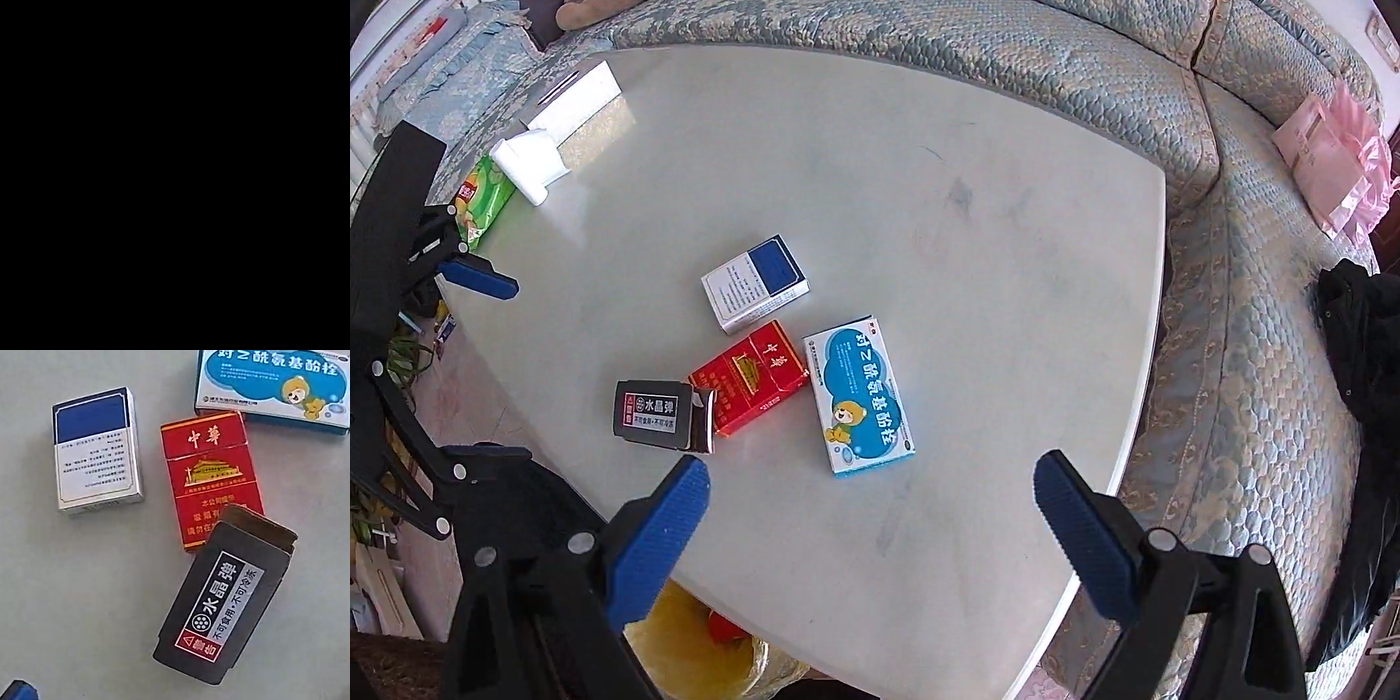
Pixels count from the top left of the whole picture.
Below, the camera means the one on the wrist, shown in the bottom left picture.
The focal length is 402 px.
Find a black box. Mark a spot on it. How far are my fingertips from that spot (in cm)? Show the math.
Where the fingertips would meet: pixel (196, 674), depth ≈ 13.1 cm
Black box: pixel (223, 595), depth ≈ 23.9 cm
Forward = object depth − fingertip depth = 23.9 − 13.1 = 10.8 cm
Right of the fingertips ≈ 1.6 cm
Down from the fingertips ≈ -2.0 cm
Total distance = √(forward² + right² + down²) = √(10.8² + 1.6² + (-2.0)²) = 11.1 cm
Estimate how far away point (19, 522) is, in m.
0.297
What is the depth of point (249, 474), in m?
0.256
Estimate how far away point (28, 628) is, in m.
0.294
